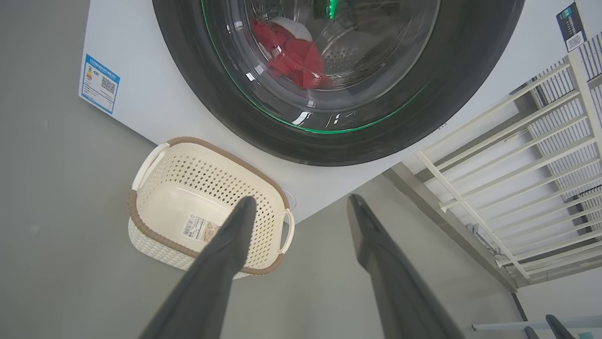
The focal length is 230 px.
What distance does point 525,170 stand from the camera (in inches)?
51.59

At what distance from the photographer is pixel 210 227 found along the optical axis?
51.4 cm

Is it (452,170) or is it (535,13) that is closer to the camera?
(535,13)

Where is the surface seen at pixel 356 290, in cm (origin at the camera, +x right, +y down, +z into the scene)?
(17.8, 40.1, 72.4)

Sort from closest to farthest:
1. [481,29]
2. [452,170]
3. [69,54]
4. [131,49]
[481,29], [131,49], [69,54], [452,170]

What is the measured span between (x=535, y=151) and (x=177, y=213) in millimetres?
1764

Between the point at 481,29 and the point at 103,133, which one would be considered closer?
the point at 481,29

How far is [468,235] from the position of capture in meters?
1.617

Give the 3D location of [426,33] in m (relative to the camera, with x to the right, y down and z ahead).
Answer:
(0.181, -0.189, 0.321)

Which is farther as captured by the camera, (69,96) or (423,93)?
(69,96)

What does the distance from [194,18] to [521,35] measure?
45.7 centimetres

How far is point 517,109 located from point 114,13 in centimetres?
169.1

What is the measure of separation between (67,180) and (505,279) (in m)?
2.636

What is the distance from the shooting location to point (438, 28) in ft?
1.000

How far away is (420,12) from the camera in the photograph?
0.323 meters

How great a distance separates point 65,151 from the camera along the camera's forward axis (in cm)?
41.8

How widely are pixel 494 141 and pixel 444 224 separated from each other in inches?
23.31

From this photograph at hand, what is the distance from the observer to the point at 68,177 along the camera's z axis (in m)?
0.400

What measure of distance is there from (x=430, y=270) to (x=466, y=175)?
2.236ft

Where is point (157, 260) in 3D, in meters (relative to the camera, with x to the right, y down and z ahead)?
(-0.274, 0.182, 0.427)

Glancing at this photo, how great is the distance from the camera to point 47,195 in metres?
0.367

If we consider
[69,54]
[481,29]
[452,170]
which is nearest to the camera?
[481,29]

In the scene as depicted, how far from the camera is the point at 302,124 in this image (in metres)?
0.406
